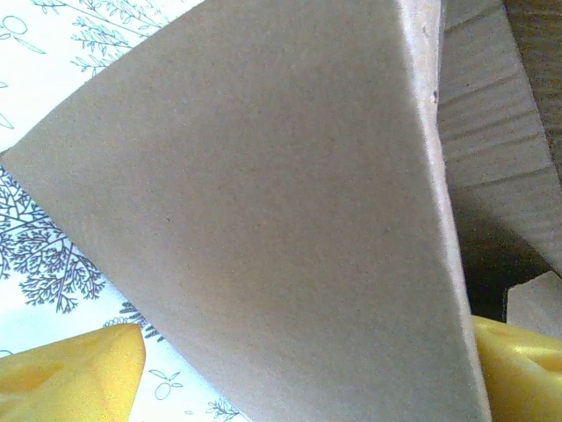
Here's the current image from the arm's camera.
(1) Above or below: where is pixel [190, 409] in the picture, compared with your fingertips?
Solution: below
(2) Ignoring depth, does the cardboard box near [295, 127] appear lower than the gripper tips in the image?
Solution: no
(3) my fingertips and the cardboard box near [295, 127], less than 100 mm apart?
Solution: yes
